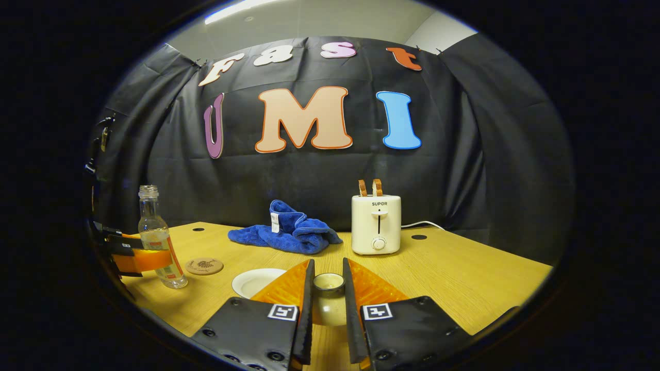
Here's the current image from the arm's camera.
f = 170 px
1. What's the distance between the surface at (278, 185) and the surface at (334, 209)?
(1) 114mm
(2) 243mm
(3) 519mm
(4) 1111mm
2
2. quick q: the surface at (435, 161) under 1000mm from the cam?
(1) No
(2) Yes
2
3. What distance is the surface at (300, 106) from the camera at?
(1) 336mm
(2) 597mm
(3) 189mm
2
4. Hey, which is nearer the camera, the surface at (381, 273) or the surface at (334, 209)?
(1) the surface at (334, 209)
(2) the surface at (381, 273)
2
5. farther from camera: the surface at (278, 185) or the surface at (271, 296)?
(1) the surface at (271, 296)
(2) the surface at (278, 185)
2
